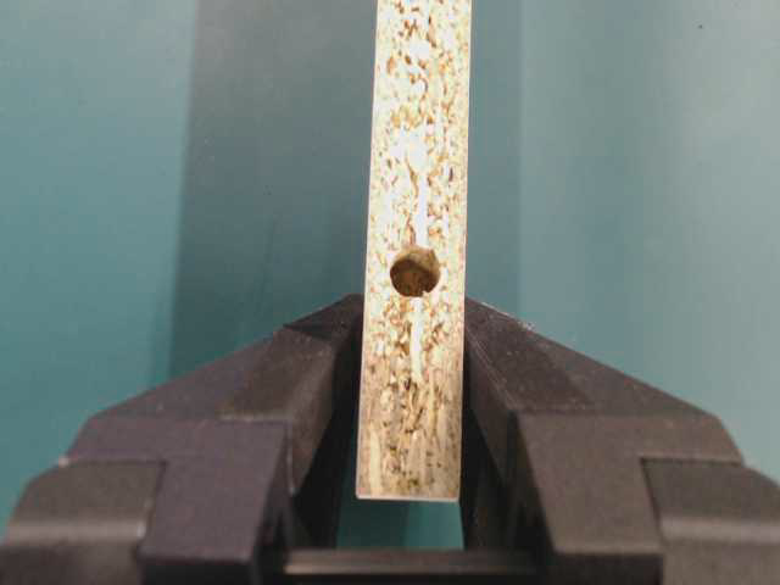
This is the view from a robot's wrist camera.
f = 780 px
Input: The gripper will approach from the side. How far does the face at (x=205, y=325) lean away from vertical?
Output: 90 deg.
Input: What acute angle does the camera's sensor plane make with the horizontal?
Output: 10 deg.
